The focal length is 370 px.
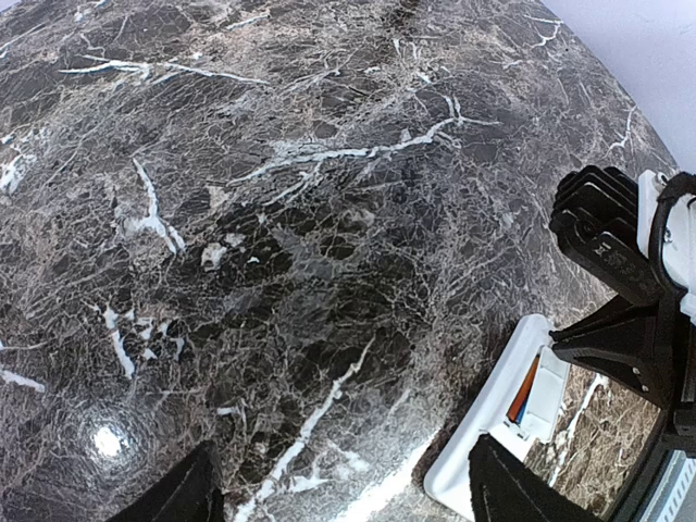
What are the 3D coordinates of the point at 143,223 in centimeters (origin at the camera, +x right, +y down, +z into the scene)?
(-11.1, -2.2, 19.0)

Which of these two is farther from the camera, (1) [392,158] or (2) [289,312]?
(1) [392,158]

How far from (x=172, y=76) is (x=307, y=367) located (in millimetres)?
217

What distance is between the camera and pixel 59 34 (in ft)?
0.71

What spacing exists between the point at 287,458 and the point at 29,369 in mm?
150

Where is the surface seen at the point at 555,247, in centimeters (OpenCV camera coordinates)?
(16.9, -1.2, 25.8)

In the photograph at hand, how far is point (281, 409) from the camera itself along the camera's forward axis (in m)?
0.18

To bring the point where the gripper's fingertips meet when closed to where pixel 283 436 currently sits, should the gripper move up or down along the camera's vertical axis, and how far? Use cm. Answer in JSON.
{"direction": "down", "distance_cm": 3.4}

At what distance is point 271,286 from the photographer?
0.648 feet

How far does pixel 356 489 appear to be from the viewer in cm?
17.3

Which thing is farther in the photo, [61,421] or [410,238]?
[410,238]

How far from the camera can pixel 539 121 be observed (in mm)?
307

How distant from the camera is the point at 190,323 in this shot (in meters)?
0.18

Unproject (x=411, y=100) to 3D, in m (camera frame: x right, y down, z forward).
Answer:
(0.057, -0.126, 0.268)

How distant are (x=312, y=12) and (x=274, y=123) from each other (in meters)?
0.14

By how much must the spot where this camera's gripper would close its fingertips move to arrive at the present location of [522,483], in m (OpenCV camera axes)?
(0.037, -0.007, -0.029)

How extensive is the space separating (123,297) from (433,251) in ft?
0.60

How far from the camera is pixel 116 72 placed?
21.7 cm

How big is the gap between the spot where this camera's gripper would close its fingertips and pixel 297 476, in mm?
97

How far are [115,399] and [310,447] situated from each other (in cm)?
10.4

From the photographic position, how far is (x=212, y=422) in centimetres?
16.8

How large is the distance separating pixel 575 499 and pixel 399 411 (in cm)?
16.8

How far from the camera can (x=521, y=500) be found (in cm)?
6.0

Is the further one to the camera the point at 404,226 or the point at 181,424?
the point at 404,226

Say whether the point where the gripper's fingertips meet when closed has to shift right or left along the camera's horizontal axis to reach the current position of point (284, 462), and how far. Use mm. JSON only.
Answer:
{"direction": "left", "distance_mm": 30}
